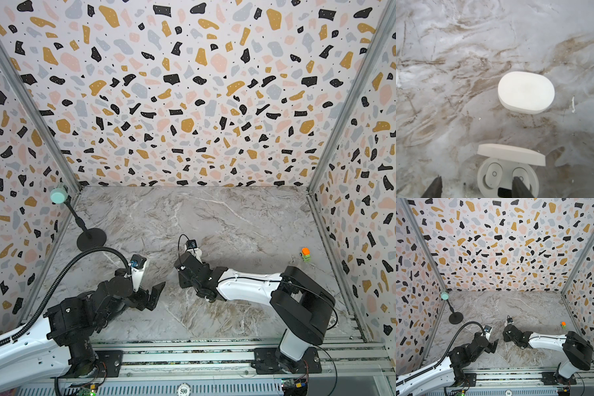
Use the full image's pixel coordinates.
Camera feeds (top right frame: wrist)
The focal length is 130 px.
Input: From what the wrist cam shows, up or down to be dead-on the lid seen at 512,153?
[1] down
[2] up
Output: 2
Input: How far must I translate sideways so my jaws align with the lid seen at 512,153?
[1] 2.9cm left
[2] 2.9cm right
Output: 2
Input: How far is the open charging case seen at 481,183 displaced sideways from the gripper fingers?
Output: 0.6cm right
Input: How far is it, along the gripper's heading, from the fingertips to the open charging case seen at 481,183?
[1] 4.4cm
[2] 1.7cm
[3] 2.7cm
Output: 3
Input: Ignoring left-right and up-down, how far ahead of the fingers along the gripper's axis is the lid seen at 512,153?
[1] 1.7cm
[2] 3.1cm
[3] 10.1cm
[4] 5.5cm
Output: 1
